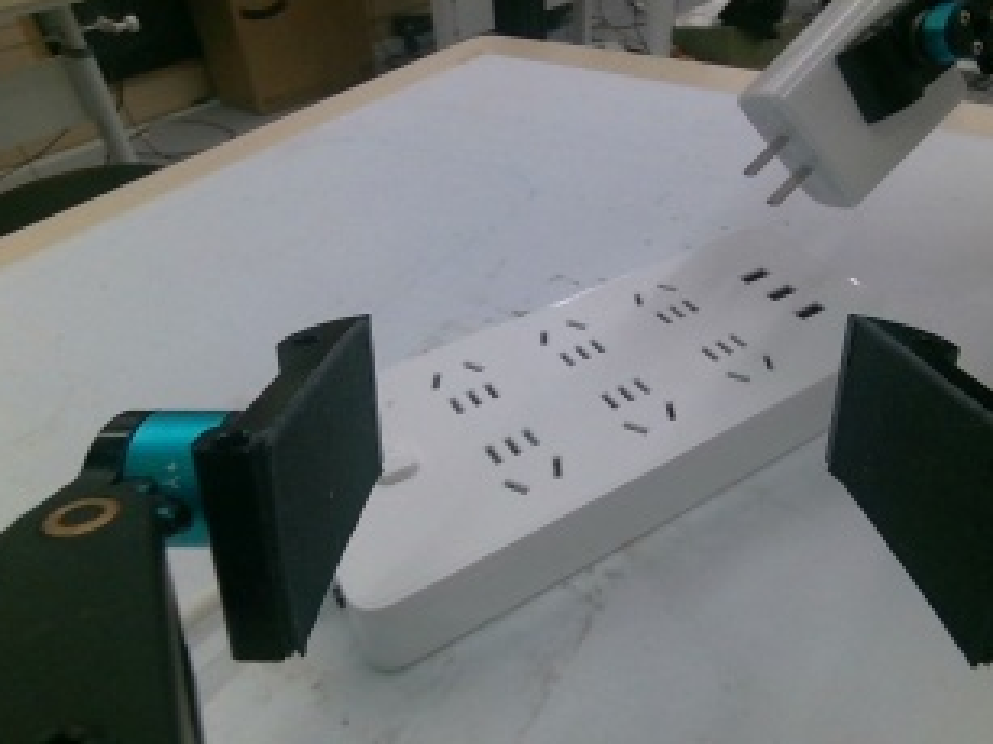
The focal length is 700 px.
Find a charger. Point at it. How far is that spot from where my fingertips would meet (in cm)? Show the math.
Where the fingertips would meet: at (603, 402), depth ≈ 11.4 cm
Charger: at (842, 153), depth ≈ 20.8 cm
Ahead = object depth − fingertip depth = 20.8 − 11.4 = 9.4 cm
Right of the fingertips ≈ 7.9 cm
Down from the fingertips ≈ -6.8 cm
Total distance = √(ahead² + right² + down²) = √(9.4² + 7.9² + (-6.8)²) = 14.0 cm
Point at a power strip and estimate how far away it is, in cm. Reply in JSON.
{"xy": [593, 412], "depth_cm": 22.1}
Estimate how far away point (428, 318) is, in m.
0.314
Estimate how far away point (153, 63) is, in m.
2.300
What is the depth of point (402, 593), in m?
0.173
